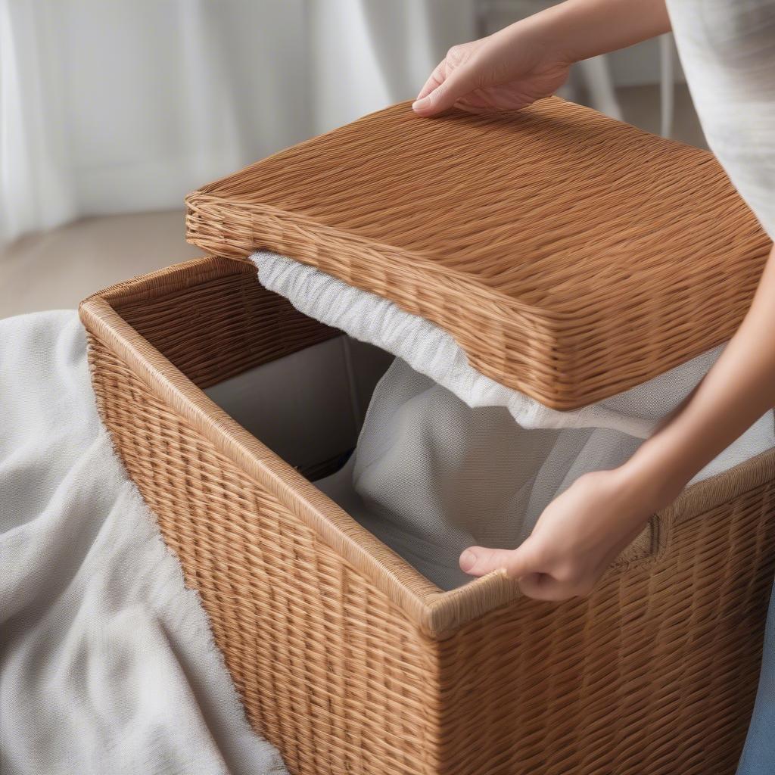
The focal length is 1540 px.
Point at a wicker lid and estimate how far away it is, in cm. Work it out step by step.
Pixel: (512, 237)
Edges: (191, 195), (754, 279)
Apparent span = sqrt((754 - 191)^2 + (279 - 195)^2) = 569 px
True span ≈ 46.0 cm
Distance from the camera = focal length * true span / apparent span = 1540 * 46.0 / 569 = 124.5 cm
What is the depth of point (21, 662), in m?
1.502
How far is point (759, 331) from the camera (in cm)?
109.9
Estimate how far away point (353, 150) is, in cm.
143.1
